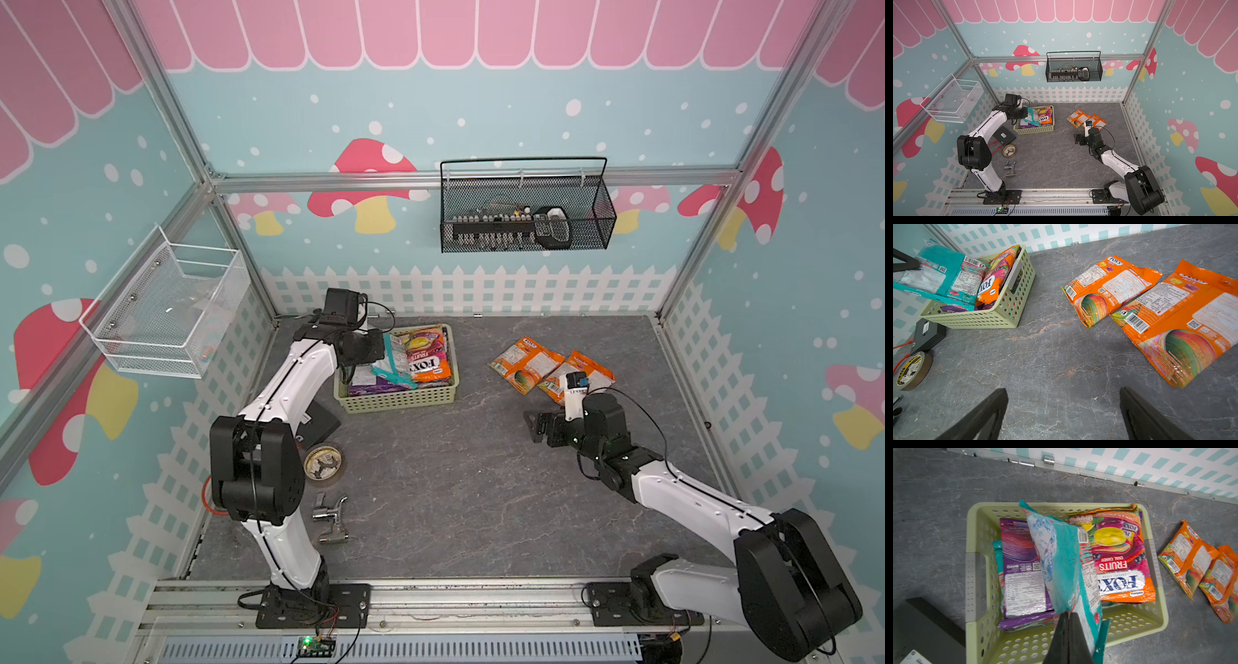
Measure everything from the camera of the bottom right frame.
What is the distance between the camera and the pale yellow-green basket at (974, 522)? Measure in cm. Round it. Say it as you would aloud.
Answer:
sixteen centimetres
Check whether the distance from the camera to the purple candy bag at (1021, 567) exceeds 40 centimetres. Answer yes or no.
Answer:
no
Checking: how far is pixel (1147, 488) from my camera right now? Measure in cm. Round it. Say it as you would aloud.
Answer:
thirty-five centimetres
What's the range from the camera to pixel (1185, 535)? Measure in cm. Round it. Say it as you would aloud.
Answer:
thirty-three centimetres
Is pixel (947, 647) at less than 41 centimetres from the camera? Answer yes or no.
Answer:
yes
